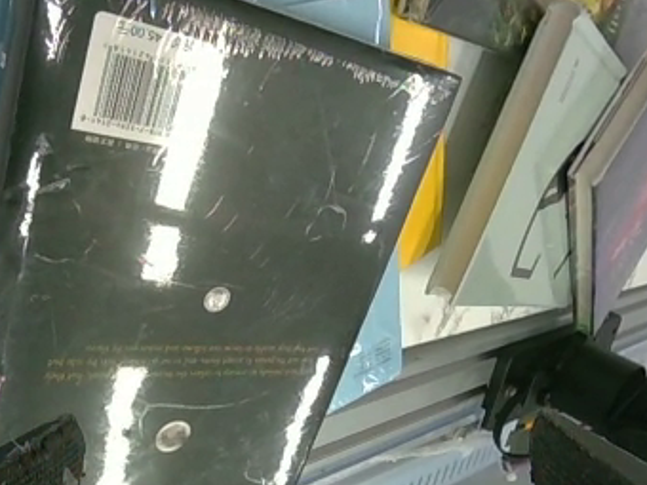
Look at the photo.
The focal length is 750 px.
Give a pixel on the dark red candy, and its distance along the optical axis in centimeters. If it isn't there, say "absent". absent
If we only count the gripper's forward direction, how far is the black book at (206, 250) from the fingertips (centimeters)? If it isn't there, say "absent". 9.4
